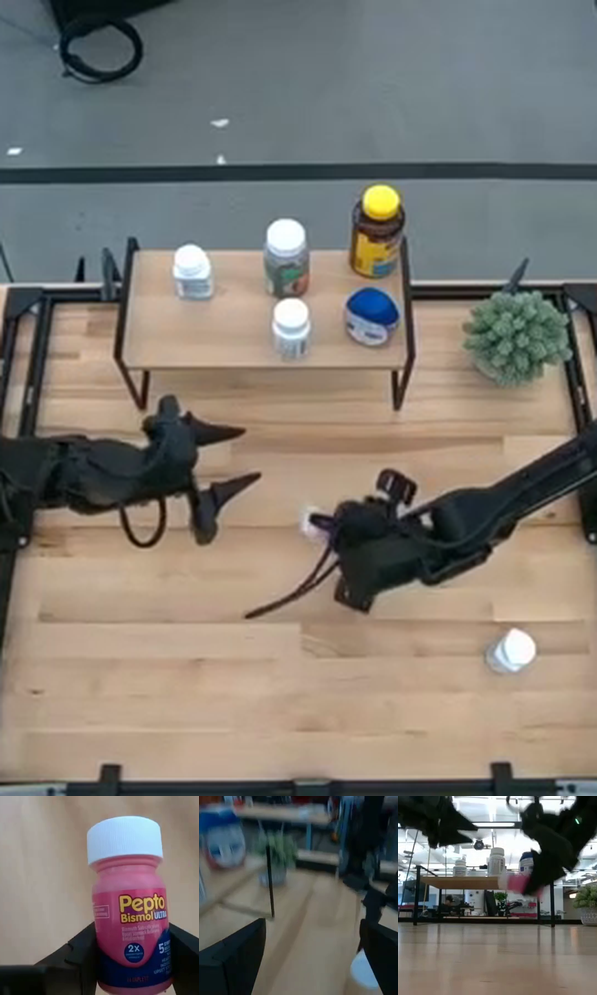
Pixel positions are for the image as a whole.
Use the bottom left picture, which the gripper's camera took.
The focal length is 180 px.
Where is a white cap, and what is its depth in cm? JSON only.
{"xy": [124, 840], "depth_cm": 7.7}
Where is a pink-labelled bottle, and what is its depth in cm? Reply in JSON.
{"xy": [131, 935], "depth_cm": 7.4}
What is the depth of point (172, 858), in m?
0.204
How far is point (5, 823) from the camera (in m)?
0.193
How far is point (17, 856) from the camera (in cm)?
18.2
